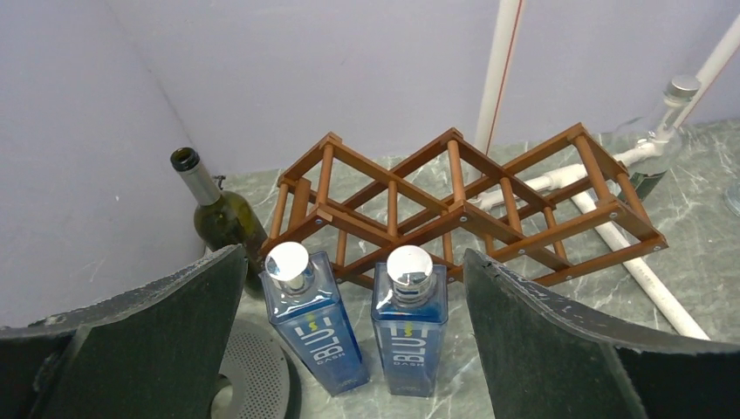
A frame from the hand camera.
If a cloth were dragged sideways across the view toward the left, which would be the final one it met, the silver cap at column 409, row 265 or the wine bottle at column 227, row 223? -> The wine bottle
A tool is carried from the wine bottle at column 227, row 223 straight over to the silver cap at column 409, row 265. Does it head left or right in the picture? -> Right
